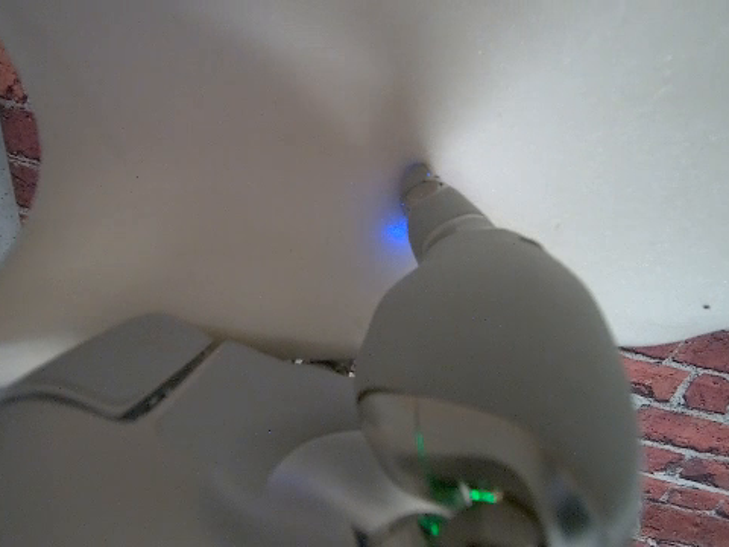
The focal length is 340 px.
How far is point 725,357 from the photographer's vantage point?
0.49 meters

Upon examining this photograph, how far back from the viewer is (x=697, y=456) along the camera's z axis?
56.8cm

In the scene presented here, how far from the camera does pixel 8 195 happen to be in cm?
51.2

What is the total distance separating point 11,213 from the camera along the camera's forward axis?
520mm

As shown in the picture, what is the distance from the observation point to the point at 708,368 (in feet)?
1.63

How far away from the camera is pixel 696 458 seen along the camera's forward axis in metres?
0.57
